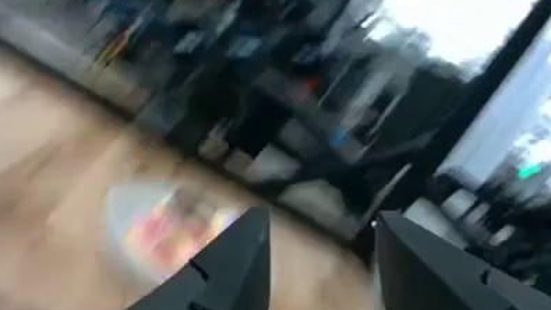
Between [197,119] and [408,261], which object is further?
[197,119]

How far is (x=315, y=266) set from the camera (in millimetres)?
679

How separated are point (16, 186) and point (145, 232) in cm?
12.8

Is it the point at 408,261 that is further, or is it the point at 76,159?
the point at 76,159

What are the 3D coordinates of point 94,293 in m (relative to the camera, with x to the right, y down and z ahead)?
(-0.142, 0.109, 0.358)

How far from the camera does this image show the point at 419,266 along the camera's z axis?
0.266 feet

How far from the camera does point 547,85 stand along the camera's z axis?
3.007 m

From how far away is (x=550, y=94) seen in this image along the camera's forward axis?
3.000 m

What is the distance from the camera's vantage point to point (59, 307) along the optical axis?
0.325 meters

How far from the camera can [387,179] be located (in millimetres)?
772

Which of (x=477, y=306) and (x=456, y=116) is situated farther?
(x=456, y=116)

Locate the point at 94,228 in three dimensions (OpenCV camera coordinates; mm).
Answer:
(-171, 69, 432)

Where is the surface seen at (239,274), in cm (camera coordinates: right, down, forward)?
(-0.6, 1.9, 7.2)

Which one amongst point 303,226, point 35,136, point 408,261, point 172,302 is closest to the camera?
point 172,302

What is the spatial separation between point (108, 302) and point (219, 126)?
412 mm

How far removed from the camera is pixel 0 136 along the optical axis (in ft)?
1.552

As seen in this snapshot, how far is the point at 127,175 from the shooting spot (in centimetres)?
57.1

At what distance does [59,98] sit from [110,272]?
35.3 cm

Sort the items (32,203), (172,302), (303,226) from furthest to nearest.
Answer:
(303,226), (32,203), (172,302)

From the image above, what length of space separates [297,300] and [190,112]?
0.337 meters

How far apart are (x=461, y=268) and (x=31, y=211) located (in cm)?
40.8

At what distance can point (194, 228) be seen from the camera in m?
0.471

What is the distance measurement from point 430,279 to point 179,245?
1.236 ft
